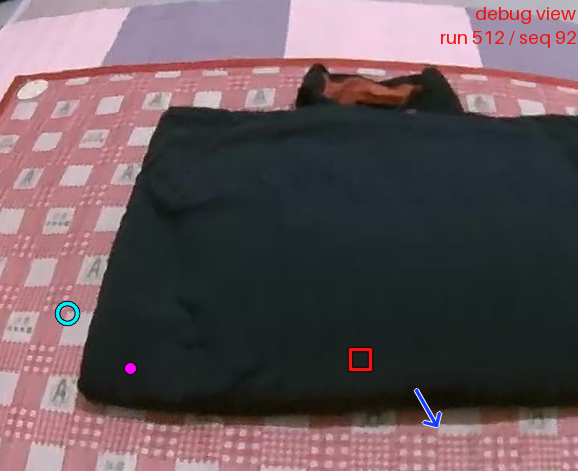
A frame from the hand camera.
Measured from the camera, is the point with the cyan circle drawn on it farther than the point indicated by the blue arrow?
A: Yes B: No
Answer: A
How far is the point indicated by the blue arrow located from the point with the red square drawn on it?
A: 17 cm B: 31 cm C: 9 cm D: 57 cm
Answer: C
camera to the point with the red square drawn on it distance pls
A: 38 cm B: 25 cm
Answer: A
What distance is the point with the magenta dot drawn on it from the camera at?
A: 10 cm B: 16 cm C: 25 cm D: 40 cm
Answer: D
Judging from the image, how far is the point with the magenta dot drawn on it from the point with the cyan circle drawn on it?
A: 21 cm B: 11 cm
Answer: B
